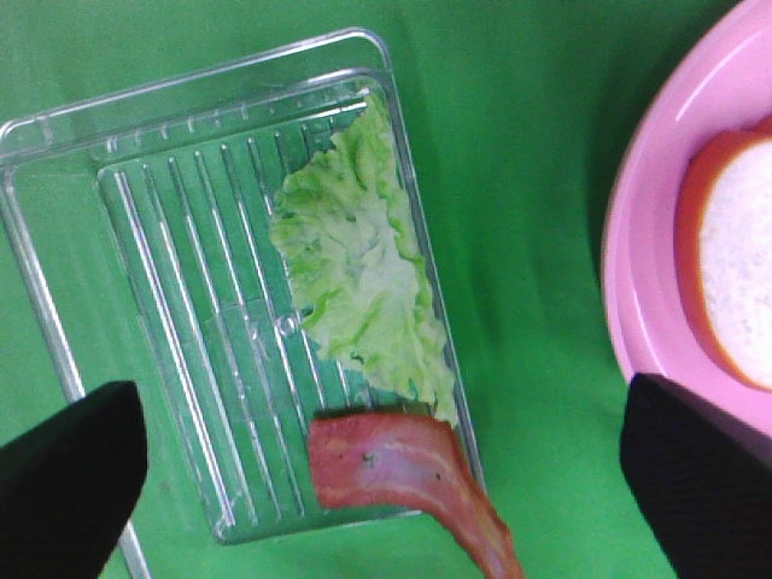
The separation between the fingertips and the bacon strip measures 13.8 cm.
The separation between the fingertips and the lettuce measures 12.2 cm.
